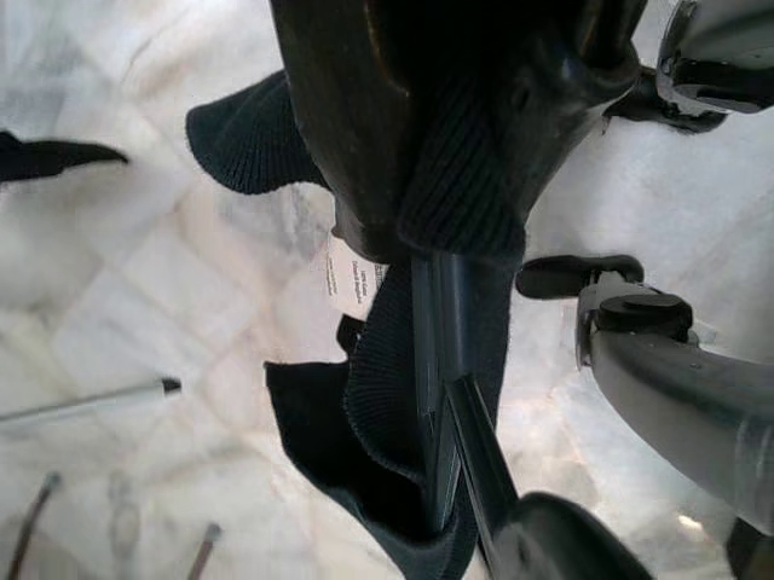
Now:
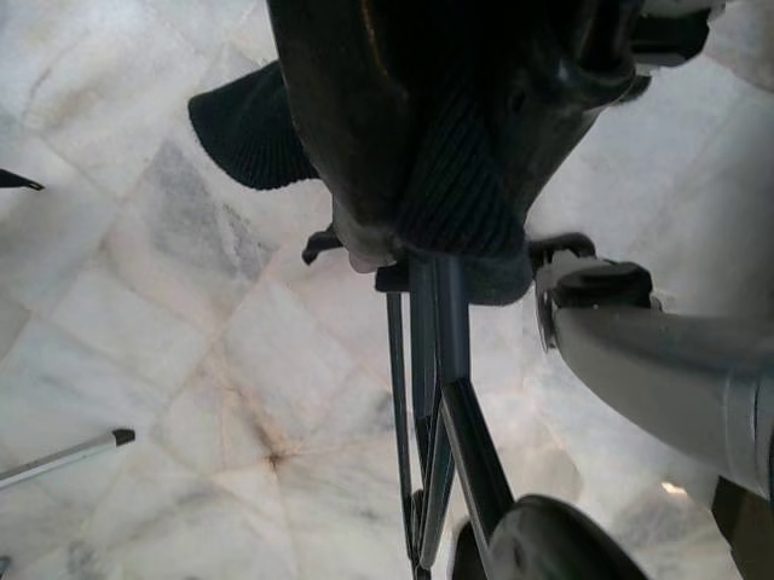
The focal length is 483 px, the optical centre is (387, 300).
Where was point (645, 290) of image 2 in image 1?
[684, 325]
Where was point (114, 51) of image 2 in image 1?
[209, 29]
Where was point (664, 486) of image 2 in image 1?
[679, 515]
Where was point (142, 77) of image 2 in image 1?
[231, 56]
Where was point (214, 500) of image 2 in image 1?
[243, 457]
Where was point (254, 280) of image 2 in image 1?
[308, 259]
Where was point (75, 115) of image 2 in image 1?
[167, 85]
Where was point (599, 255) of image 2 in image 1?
[646, 281]
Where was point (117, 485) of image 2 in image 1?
[160, 428]
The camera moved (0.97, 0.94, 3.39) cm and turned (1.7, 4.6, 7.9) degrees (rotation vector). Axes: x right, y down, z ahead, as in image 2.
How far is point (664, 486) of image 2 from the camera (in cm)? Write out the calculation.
Match in image 1: (679, 515)
Lens distortion: small
Without the rotation = (679, 515) rotated by (-1.7, -4.6, -7.9) degrees = (658, 484)
Shift in x = 658 - 664 = -6 px, too small to triangulate
Estimated depth ≈ 84.4 cm
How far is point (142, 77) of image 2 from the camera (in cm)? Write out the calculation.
Match in image 1: (231, 56)
Lens distortion: small
Without the rotation = (231, 56) rotated by (-1.7, -4.6, -7.9) degrees = (157, 93)
Shift in y = 93 - 77 = 16 px
Pixels from centre = 93 - 300 = -207 px
Depth = (focal length · move down - pixels from centre · move ahead) / shift = (483 · 0.94 - (-207) · 3.39) / 16 = (454.02 - (-701.73)) / 16 = 1155.75 / 16 = 72.2 cm
